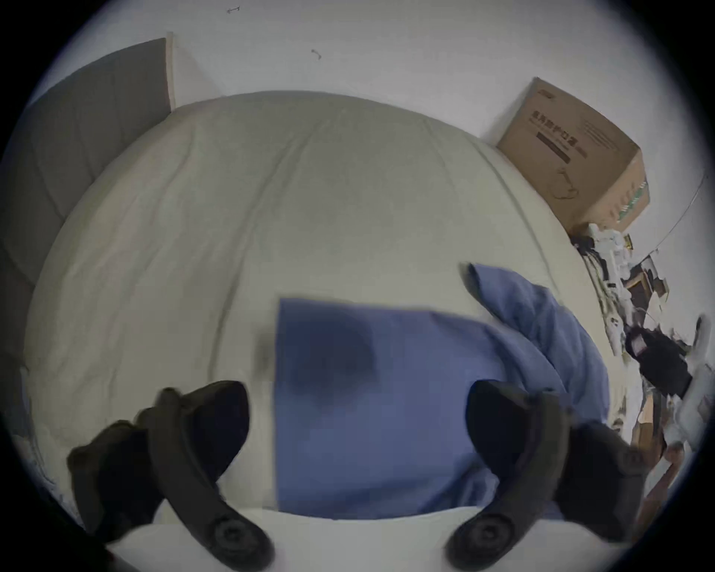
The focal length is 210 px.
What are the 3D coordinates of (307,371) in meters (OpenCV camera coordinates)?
(-0.036, 0.060, 0.142)

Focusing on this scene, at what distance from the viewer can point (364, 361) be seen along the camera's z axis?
155 mm

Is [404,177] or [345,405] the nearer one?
[345,405]

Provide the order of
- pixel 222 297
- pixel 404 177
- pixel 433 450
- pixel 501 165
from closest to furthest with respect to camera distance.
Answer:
pixel 433 450
pixel 222 297
pixel 404 177
pixel 501 165

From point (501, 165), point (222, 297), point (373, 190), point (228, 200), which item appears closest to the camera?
point (222, 297)

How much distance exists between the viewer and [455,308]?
0.655 feet

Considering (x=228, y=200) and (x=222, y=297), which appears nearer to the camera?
(x=222, y=297)

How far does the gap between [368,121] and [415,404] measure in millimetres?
577

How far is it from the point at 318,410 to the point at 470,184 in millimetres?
463

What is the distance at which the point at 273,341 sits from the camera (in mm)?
147

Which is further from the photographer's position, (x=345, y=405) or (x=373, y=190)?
(x=373, y=190)

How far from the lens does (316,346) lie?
0.152 meters

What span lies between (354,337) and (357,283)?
0.050 metres

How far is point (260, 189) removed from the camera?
0.223 m

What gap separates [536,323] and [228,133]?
1.934 feet

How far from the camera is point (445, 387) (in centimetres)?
15.6

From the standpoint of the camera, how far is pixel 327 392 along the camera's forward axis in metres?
0.137

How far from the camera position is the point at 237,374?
0.129 meters

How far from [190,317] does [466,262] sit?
293mm

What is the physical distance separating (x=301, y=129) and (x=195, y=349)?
0.413 m

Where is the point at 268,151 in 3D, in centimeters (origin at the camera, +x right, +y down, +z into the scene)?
(-13.9, -21.2, 26.9)

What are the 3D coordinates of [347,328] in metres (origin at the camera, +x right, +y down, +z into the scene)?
(-0.008, 0.033, 0.165)

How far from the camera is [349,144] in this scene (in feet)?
1.073
